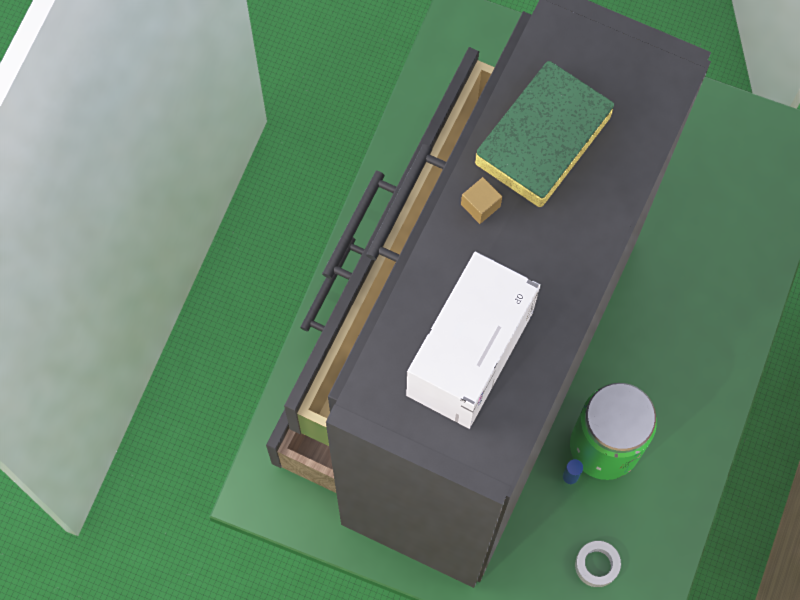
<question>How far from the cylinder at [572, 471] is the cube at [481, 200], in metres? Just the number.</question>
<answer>0.50</answer>
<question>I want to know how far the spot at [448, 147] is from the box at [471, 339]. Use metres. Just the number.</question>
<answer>0.40</answer>
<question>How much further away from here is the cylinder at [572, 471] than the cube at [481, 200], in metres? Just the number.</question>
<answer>0.39</answer>
